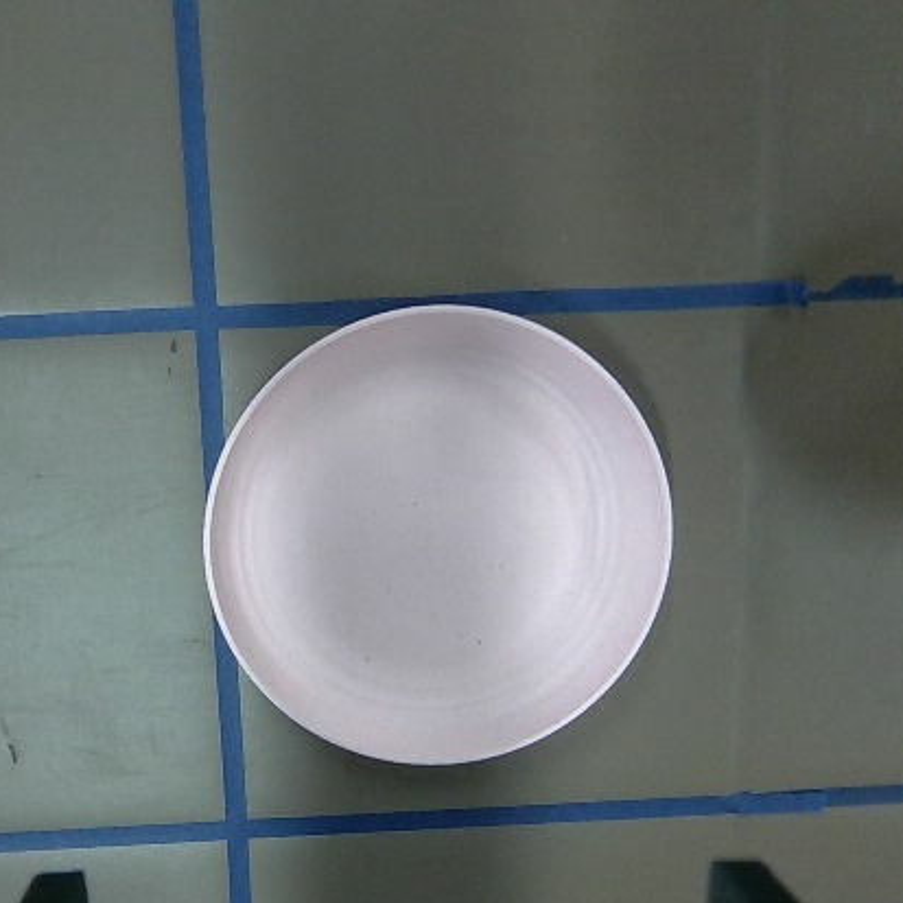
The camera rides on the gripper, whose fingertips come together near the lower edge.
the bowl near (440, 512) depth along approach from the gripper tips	296 millimetres
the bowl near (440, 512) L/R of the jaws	right
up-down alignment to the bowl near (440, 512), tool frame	33 millimetres up
